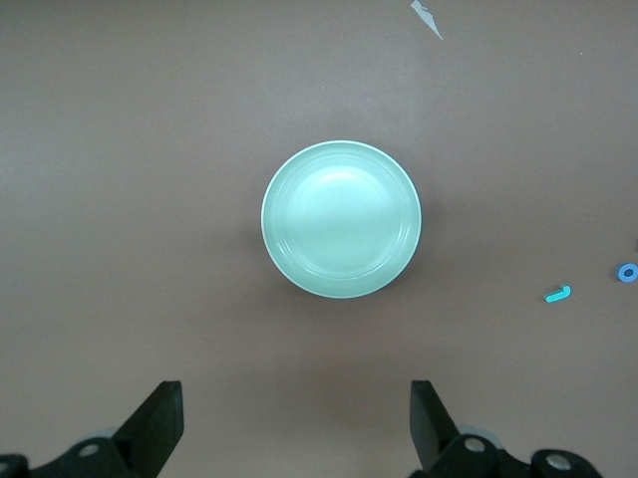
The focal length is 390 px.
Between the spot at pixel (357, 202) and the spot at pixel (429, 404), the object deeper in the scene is the spot at pixel (357, 202).
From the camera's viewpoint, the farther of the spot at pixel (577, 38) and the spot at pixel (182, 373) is the spot at pixel (182, 373).
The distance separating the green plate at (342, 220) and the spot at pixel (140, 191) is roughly 11 in.
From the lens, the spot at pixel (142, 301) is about 21 in away.
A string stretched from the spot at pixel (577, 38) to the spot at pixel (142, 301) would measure 25 in.
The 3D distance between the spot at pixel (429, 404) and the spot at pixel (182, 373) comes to 20 in.
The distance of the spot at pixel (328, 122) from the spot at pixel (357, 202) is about 4 in.
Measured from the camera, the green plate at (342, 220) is 20 in away.
